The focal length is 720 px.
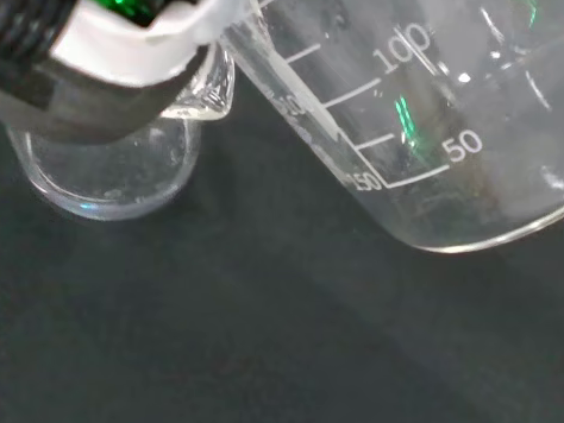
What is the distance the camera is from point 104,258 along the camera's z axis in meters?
0.265

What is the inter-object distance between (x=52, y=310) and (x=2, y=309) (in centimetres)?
1.6

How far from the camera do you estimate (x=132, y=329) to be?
0.851ft

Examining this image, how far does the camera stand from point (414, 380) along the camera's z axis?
272mm

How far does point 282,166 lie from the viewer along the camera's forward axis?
288 millimetres

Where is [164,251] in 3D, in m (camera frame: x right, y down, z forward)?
(-0.043, 0.015, 0.270)

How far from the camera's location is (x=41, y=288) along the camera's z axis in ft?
0.846

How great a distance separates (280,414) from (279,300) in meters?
0.040

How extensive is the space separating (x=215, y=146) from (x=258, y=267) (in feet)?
0.168

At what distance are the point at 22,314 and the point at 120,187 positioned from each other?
55 millimetres

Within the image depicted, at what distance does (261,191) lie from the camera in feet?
0.931

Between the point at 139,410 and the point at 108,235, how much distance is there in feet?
0.204

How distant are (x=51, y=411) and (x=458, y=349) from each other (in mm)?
147

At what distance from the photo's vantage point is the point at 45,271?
26.0 cm

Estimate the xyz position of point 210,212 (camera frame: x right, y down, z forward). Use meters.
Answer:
(-0.027, 0.000, 0.277)

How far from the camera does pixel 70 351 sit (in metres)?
0.254

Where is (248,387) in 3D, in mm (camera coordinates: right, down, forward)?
(-12, 62, 260)

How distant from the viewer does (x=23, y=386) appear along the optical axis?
0.248 m
